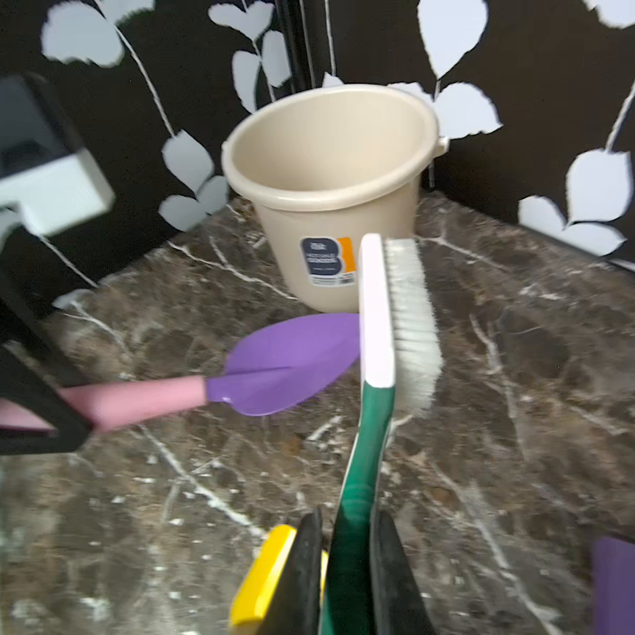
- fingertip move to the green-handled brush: Right: 2.0 cm, up: 2.3 cm, forward: 4.6 cm.
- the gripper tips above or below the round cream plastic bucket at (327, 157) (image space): Below.
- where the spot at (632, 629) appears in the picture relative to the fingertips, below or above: Below.
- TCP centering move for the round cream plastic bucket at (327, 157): Left: 2.2 cm, up: 6.5 cm.
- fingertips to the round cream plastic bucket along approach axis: 43.0 cm.
